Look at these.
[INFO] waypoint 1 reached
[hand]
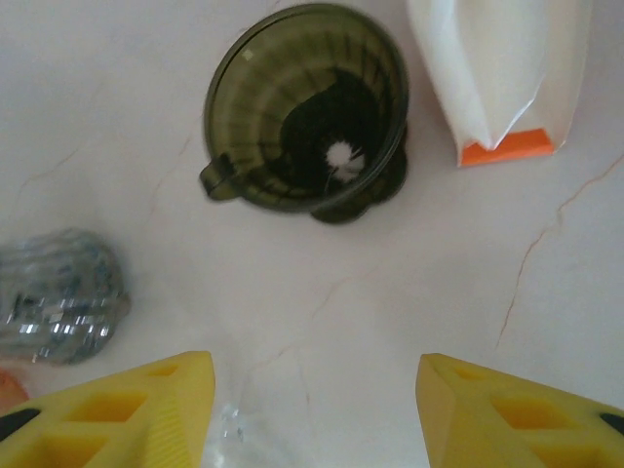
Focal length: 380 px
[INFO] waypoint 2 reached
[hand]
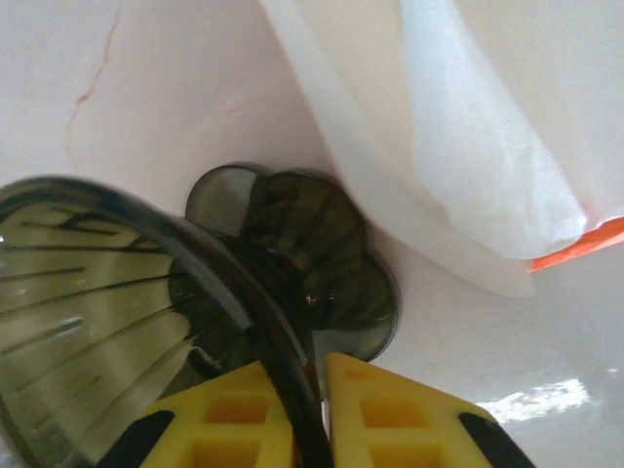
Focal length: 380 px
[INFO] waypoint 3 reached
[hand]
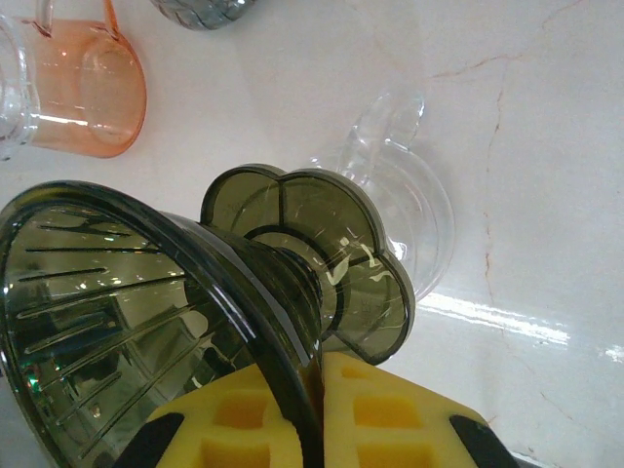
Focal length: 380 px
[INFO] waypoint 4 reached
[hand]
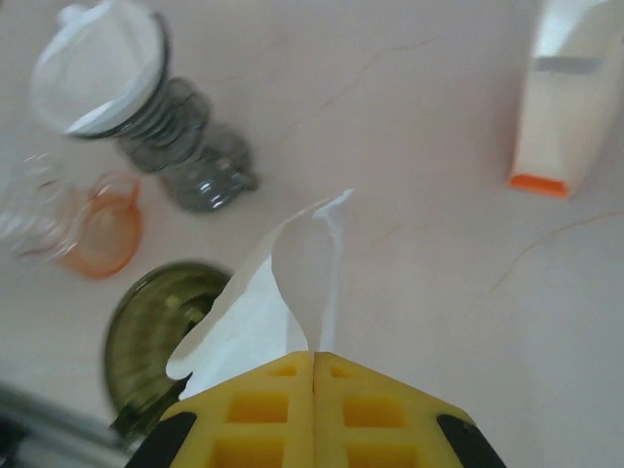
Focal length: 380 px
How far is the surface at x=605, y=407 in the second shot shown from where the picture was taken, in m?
Approximately 0.124 m
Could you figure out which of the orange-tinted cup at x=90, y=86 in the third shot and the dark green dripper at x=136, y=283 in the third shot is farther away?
The orange-tinted cup
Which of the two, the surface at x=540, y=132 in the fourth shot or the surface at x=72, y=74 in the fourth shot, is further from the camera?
The surface at x=540, y=132 in the fourth shot
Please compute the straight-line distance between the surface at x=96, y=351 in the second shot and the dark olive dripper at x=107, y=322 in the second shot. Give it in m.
Approximately 0.010 m
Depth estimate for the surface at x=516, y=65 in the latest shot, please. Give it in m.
Approximately 0.392 m
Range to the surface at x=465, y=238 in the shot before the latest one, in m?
Approximately 0.225 m
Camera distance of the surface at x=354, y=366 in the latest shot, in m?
Approximately 0.082 m
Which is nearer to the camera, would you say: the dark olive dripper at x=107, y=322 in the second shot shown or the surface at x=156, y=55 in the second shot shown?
The dark olive dripper at x=107, y=322 in the second shot shown
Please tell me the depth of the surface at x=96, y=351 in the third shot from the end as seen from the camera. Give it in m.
Approximately 0.121 m
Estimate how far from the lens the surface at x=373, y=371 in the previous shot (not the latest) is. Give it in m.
Approximately 0.078 m
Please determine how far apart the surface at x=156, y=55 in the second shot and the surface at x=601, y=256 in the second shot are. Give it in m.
Approximately 0.177 m
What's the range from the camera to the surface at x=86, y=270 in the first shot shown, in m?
Approximately 0.275 m
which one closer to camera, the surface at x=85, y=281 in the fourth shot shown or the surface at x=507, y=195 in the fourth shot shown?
The surface at x=507, y=195 in the fourth shot shown
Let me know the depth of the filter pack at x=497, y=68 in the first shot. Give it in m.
Approximately 0.172 m
